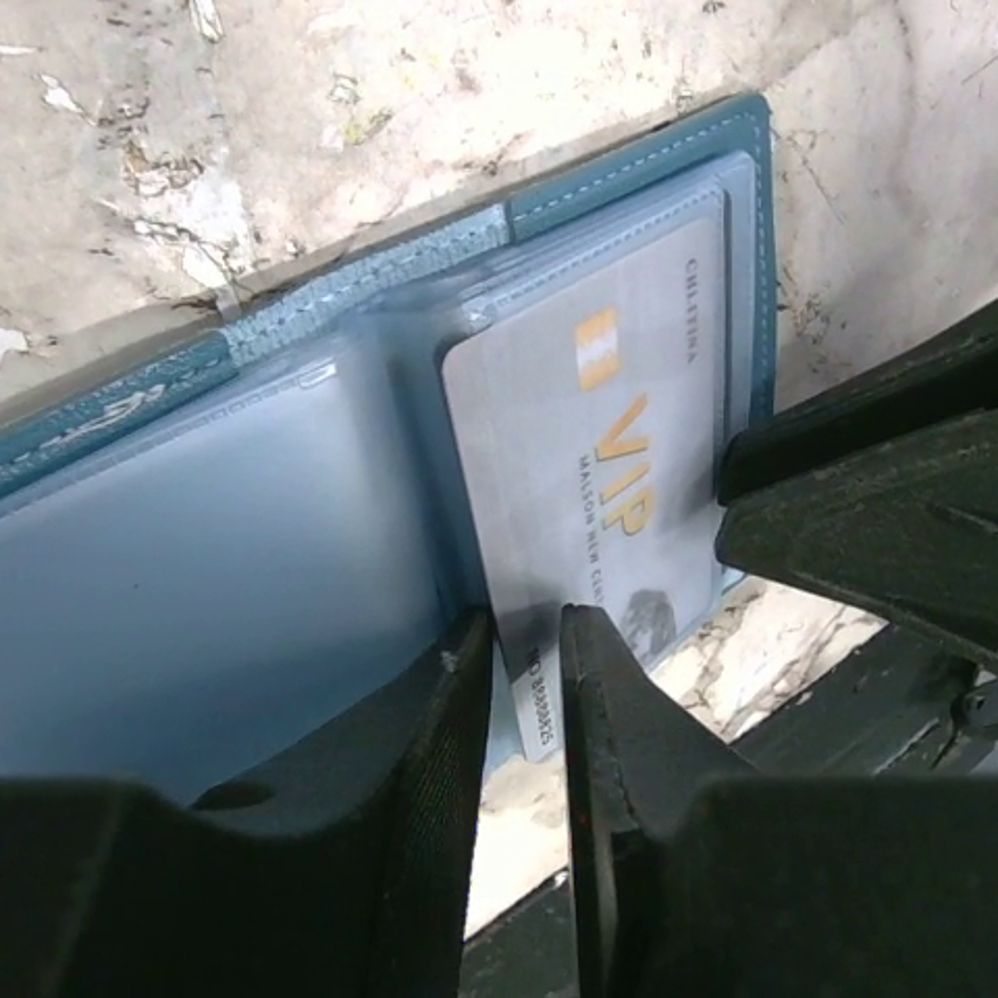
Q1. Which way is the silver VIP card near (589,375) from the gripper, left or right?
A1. Right.

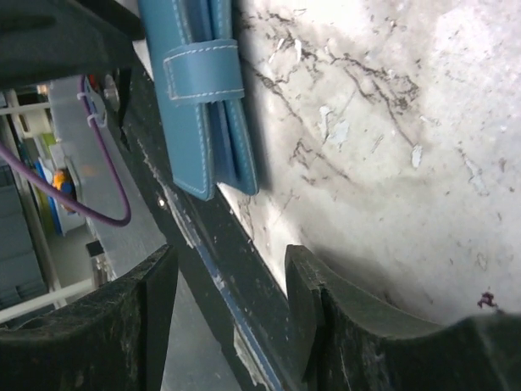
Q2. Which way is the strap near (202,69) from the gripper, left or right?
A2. Left.

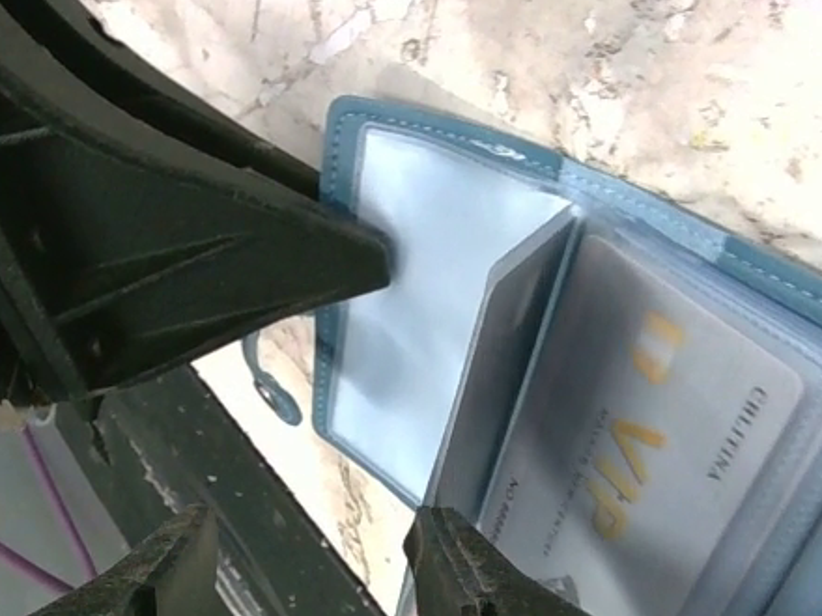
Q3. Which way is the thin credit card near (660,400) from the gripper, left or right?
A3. Right.

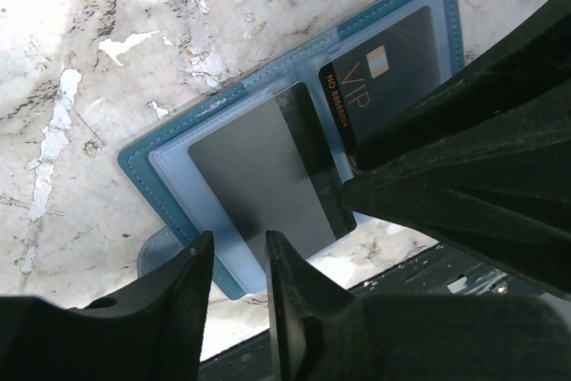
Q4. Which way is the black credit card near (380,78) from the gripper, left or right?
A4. Right.

